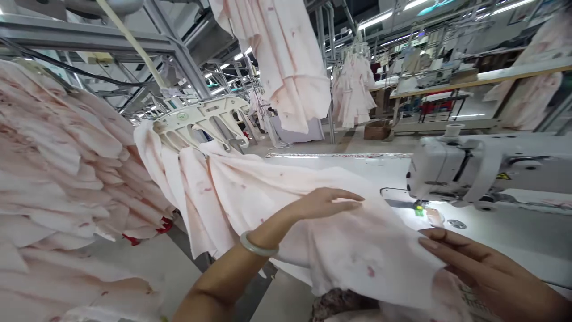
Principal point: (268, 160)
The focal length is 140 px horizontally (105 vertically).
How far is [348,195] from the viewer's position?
0.266 meters

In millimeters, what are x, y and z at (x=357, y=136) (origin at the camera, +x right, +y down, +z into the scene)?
(1575, -567, 2476)

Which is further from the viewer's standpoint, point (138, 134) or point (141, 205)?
point (141, 205)

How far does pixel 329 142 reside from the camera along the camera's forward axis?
2.645 meters

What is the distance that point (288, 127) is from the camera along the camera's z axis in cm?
72.7

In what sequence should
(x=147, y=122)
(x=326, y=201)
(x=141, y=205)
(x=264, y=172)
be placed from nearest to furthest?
(x=326, y=201)
(x=147, y=122)
(x=264, y=172)
(x=141, y=205)

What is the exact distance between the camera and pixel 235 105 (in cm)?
27.5

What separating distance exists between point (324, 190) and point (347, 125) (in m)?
2.359

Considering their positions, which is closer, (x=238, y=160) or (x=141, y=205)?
(x=238, y=160)

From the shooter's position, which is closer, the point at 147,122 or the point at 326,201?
the point at 326,201

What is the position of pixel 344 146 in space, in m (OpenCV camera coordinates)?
(1.279, -0.300, 2.341)

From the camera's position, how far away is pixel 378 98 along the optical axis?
9.148 feet

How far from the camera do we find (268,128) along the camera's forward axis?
2.798 meters

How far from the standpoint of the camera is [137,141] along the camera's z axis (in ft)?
0.984

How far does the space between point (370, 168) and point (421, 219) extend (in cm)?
23.7

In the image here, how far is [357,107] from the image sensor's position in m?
1.987

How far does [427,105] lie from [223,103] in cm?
361.2

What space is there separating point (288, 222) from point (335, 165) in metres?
0.395

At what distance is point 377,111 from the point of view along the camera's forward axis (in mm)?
3144

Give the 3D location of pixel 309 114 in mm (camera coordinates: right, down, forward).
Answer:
(179, -269, 619)

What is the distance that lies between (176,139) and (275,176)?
292mm

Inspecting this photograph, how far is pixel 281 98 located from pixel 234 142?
47.9 cm

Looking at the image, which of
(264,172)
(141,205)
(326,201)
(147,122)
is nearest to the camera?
(326,201)
